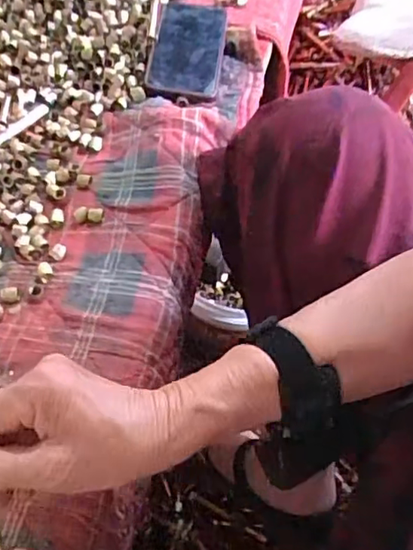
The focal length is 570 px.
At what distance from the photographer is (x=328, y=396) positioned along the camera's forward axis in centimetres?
33.8

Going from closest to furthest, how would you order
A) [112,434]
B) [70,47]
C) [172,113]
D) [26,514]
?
[112,434], [26,514], [172,113], [70,47]

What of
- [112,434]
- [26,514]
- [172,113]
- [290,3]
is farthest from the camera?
[290,3]

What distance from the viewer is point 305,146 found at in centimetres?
42.3

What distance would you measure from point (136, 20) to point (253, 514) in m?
0.585

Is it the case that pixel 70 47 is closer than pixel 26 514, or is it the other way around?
pixel 26 514

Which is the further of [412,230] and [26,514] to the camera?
[412,230]

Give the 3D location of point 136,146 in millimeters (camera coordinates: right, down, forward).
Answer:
(-67, -119, 536)

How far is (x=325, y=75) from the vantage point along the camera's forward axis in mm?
1080

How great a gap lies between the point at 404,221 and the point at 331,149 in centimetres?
7.3

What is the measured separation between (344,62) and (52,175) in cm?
73.1

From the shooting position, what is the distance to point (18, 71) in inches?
23.56

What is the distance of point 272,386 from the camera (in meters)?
0.322

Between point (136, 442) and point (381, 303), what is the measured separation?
0.525 feet

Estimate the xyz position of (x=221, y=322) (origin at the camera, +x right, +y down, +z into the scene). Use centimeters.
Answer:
(1.7, 6.5, 75.9)

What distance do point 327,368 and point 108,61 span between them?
0.416 metres

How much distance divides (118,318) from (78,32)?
0.356 metres

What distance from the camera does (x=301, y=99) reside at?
0.428 meters

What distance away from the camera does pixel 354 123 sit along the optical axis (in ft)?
1.364

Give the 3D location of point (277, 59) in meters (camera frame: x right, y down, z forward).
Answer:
(0.079, -0.250, 0.690)

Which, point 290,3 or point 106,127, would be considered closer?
point 106,127

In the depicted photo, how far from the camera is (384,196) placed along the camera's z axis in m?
0.418

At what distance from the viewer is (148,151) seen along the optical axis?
0.521 metres
